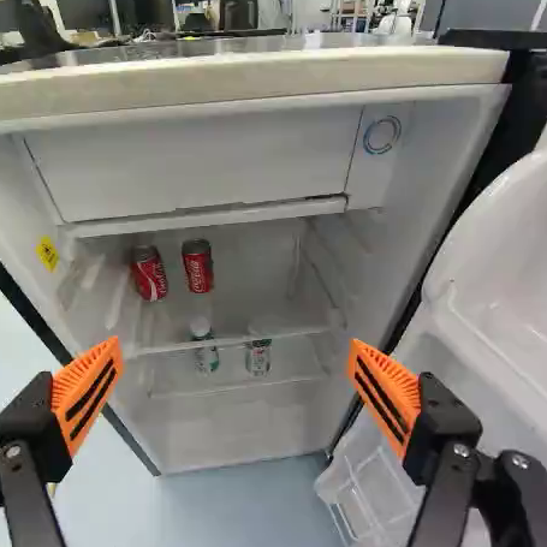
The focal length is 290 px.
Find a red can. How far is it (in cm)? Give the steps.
Pixel: (147, 267)
Endpoints: (142, 245), (155, 300)
Size in the image = sqrt((155 - 142)^2 + (300 - 245)^2) = 57 px
True size: about 11.4 cm
Distance = focal length * true size / size in the image = 290 * 11.4 / 57 = 58.0 cm
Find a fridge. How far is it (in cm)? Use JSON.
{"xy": [326, 158], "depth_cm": 31.5}
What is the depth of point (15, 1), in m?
1.338
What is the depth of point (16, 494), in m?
0.089
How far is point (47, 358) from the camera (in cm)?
93.5
